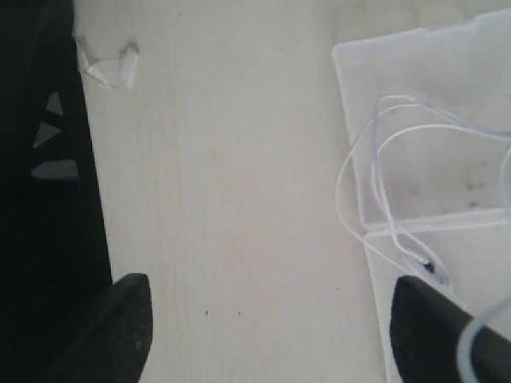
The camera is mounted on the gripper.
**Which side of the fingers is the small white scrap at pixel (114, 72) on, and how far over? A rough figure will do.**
Left: 9 cm.

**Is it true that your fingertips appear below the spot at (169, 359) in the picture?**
No.

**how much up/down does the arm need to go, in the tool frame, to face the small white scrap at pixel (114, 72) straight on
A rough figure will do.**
Up: 5 cm.

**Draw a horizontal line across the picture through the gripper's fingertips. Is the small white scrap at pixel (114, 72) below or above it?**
Above.

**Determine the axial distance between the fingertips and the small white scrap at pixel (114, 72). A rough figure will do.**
Approx. 16 cm.

